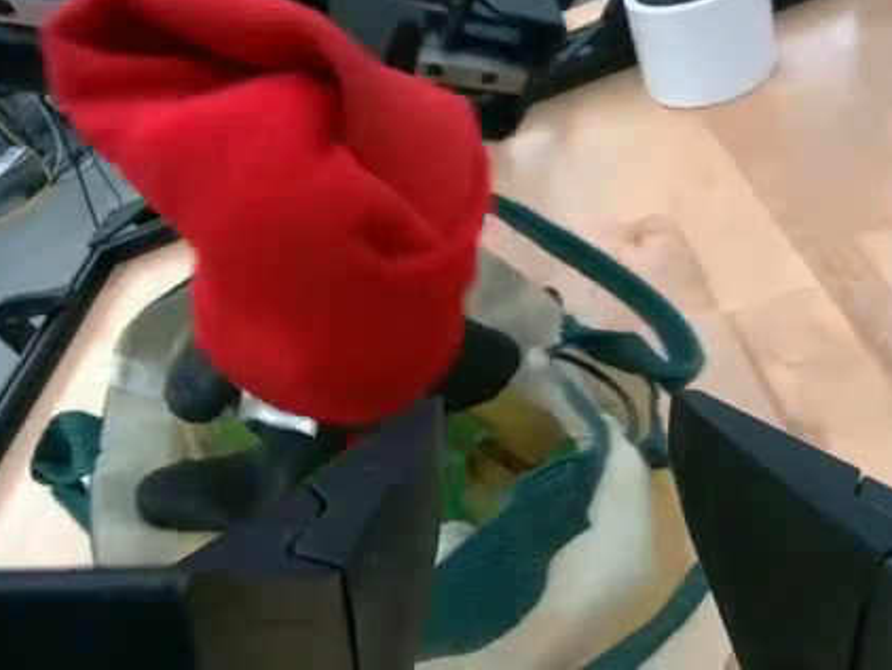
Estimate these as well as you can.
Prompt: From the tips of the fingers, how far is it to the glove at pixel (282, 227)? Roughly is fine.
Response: about 6 cm

